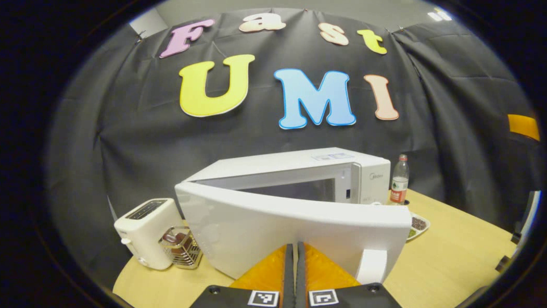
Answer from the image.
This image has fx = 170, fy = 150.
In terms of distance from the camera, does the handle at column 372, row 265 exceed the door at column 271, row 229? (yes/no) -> No.
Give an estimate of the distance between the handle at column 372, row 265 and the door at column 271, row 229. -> Approximately 4.0 inches.
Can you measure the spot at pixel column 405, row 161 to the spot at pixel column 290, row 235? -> Approximately 22.5 inches.
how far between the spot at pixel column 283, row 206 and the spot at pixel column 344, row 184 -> Approximately 7.5 inches.
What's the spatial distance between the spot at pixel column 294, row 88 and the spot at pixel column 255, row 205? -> Approximately 25.6 inches.
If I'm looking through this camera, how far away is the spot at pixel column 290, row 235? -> Approximately 5.5 inches.
